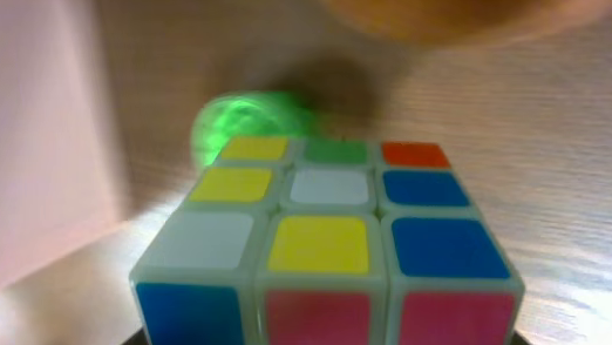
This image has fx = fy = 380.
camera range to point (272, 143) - 3.9 inches
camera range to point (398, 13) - 5.8 inches
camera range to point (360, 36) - 6.2 inches
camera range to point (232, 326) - 2.3 inches
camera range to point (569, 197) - 5.5 inches
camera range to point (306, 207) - 2.9 inches
